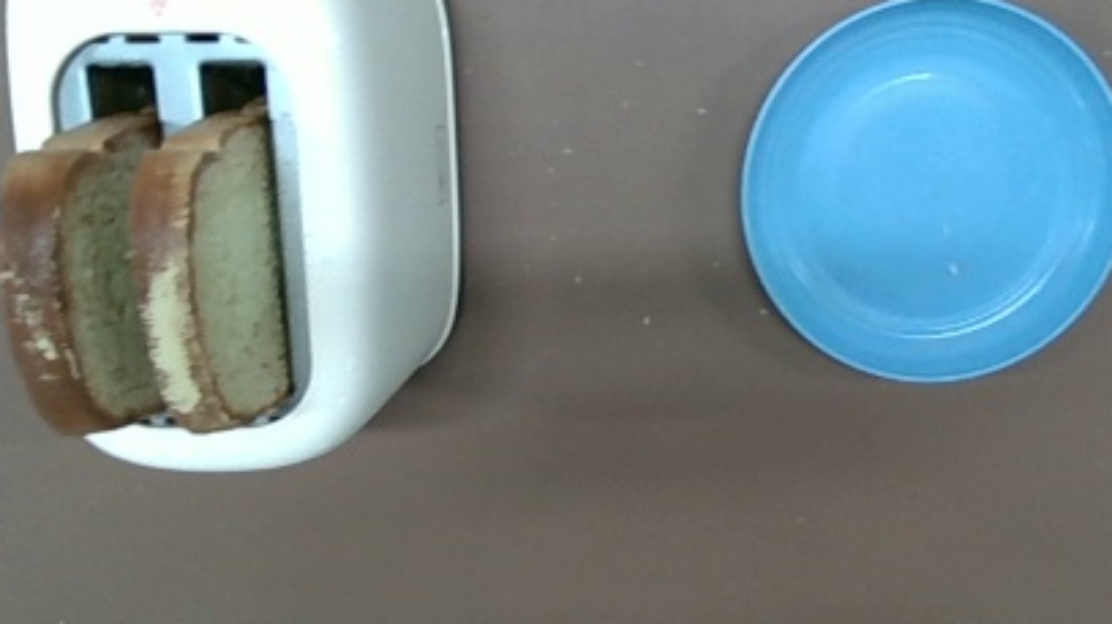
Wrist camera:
Q1. If the white toaster were pushed sideways toward the image's middle, would it go right or left?
A1. right

Q2. A crop window starts centred on the image; to move it farther from the white toaster, should it slide right or left?
A2. right

